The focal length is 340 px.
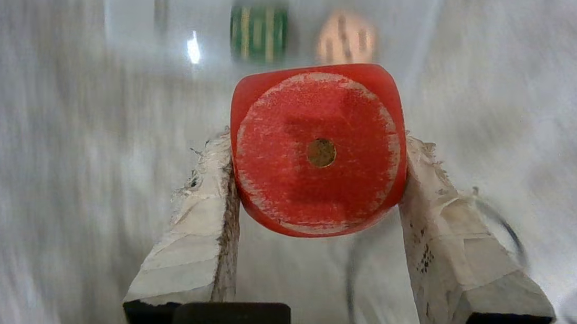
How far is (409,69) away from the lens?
37.2 centimetres

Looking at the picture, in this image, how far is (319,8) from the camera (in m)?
0.350

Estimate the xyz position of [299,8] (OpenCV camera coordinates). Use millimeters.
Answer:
(11, -160, 351)

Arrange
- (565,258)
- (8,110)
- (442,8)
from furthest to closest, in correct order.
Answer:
(565,258) → (8,110) → (442,8)

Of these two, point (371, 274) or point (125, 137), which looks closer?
point (125, 137)

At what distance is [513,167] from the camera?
16.31 inches

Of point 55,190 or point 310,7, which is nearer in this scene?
point 310,7

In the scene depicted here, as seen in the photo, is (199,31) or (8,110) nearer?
(199,31)

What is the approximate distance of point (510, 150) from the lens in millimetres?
405

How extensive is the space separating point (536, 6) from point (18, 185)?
66.2cm

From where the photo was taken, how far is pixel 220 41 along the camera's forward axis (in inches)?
14.55

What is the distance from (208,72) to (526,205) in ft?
1.427

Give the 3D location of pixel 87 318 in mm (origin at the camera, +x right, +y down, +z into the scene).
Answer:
(-334, 261, 556)

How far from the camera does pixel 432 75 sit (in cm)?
37.4

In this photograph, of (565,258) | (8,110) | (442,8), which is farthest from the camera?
(565,258)

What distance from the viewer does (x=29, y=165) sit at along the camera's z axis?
1.453 feet

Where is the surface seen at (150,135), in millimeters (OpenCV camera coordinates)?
(-171, -33, 418)

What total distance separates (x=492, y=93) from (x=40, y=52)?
1.695 ft

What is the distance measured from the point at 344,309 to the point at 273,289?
4.51 inches

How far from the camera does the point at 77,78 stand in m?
0.393

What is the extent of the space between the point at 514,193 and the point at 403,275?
18.5cm

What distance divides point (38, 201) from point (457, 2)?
57.7 cm

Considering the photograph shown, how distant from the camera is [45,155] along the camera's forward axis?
435 mm
